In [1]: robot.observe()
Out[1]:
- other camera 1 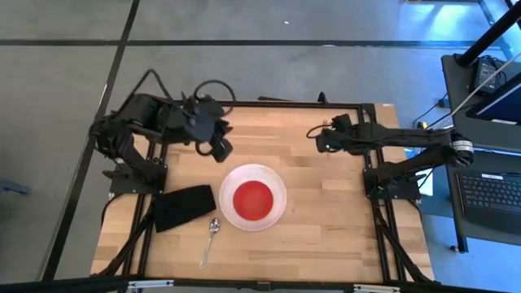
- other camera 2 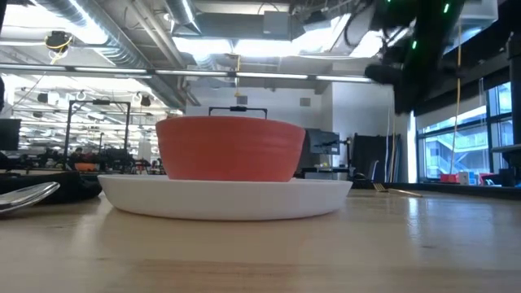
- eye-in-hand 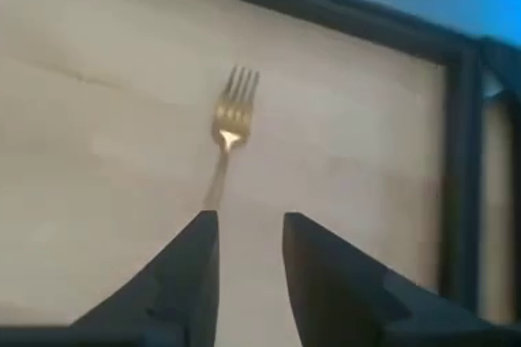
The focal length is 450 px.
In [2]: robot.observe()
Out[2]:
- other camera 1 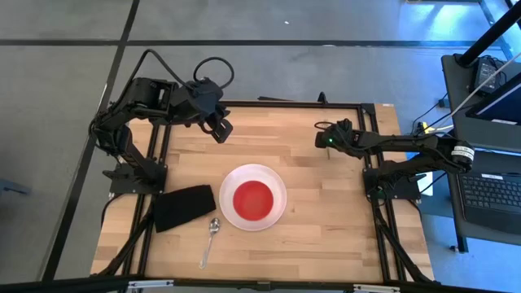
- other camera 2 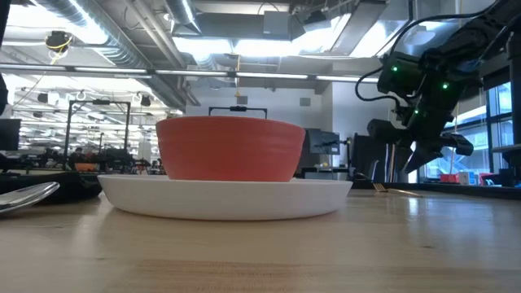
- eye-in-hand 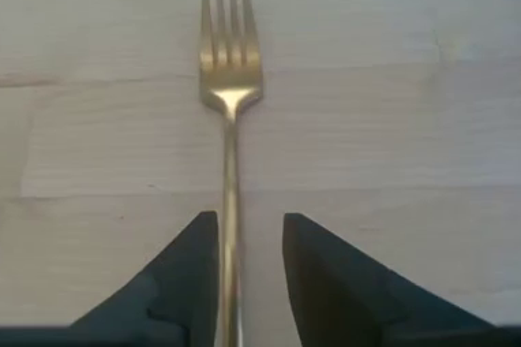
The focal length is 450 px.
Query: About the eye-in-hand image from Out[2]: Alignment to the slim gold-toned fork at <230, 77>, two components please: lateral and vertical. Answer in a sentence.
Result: In the wrist camera view, aligning the jaws with the slim gold-toned fork at <230, 77> takes a move of 7 mm left and 27 mm up.
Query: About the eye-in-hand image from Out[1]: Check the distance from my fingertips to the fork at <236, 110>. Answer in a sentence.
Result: Measured from the fingertips, the fork at <236, 110> is 194 mm away.
